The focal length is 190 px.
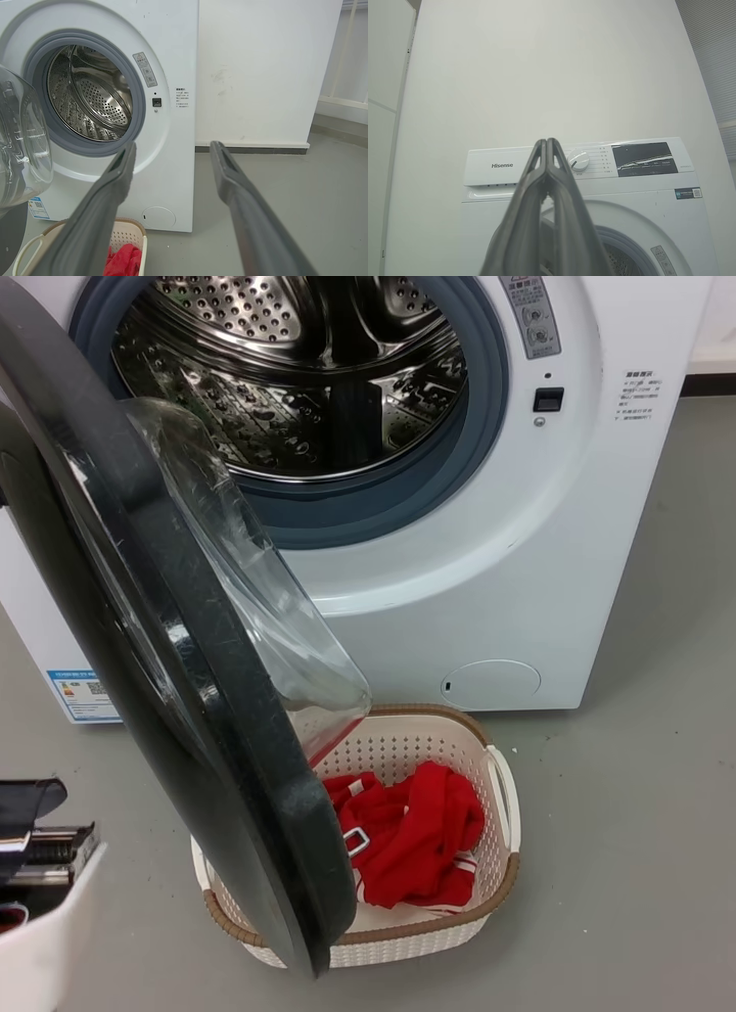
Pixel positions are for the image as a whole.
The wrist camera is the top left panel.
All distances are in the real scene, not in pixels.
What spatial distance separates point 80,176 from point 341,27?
1.722 meters

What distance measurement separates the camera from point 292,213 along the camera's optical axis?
0.788 m

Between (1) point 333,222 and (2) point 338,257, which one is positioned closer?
(2) point 338,257

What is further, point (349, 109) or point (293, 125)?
point (349, 109)

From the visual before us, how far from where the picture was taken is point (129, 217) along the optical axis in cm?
64.4

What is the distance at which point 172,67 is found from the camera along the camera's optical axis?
424 mm

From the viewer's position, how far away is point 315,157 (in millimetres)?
1167

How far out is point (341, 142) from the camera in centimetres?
133.9

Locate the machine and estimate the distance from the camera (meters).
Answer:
[171,57], 0.415 meters

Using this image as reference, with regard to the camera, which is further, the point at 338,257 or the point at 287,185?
the point at 287,185

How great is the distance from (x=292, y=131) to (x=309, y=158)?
19.3cm

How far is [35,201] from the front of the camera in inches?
25.14

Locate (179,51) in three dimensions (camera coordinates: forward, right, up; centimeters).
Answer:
(40.9, -0.9, 18.7)

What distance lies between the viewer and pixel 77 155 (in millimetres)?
565

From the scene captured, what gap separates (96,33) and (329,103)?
1707mm

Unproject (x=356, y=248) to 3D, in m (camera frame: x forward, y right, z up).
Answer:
(0.646, 0.579, -0.371)

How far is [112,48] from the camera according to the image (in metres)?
0.427

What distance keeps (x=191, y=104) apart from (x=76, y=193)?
49.1 cm
